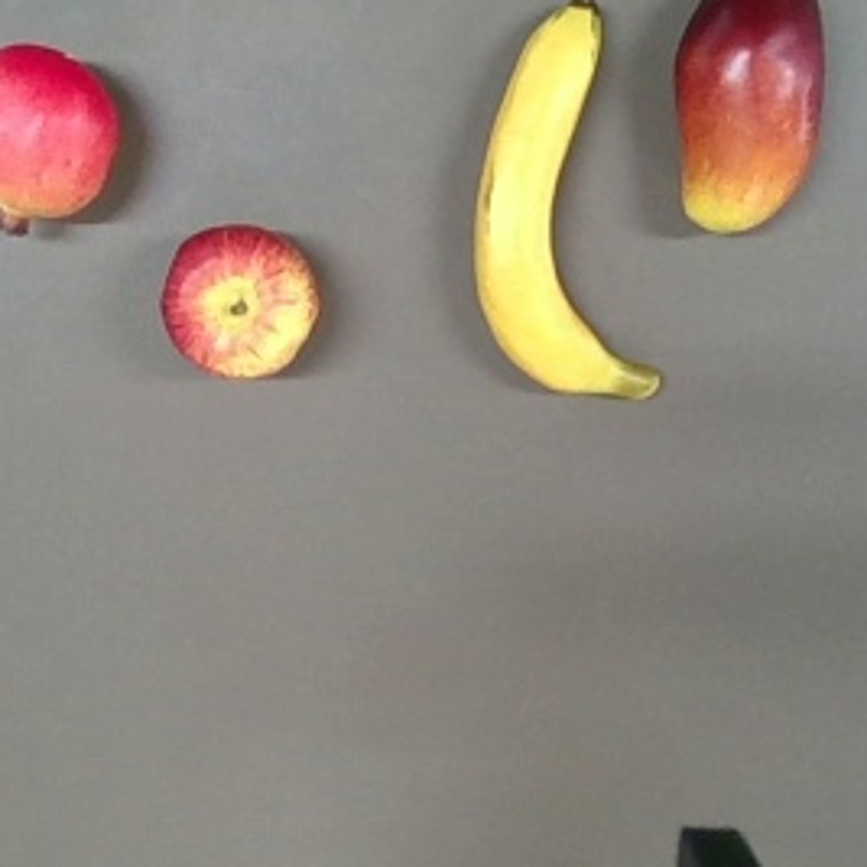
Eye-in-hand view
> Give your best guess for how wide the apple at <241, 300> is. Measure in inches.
2.8
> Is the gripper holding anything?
No, nothing
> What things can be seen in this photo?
A banana, a mango, a red and yellow apple, a round pinkish-red fruit and a bit of something black at the bottom edge, all against a grey surface.
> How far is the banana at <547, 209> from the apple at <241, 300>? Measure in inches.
5.9
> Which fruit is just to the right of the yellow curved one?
The red and orange mango is just to the right of it.
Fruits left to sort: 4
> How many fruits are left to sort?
4 fruits
